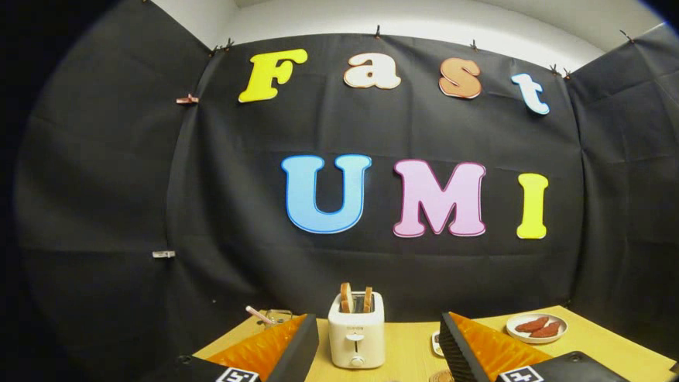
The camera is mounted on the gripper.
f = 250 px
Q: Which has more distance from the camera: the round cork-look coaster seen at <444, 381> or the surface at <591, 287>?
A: The surface at <591, 287>
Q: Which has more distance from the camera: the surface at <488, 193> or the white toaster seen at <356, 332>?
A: The surface at <488, 193>
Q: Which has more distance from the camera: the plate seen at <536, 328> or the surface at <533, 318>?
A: The surface at <533, 318>
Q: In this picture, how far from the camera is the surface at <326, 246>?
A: 82.7 cm
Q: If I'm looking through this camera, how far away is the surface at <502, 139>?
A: 85.9 cm
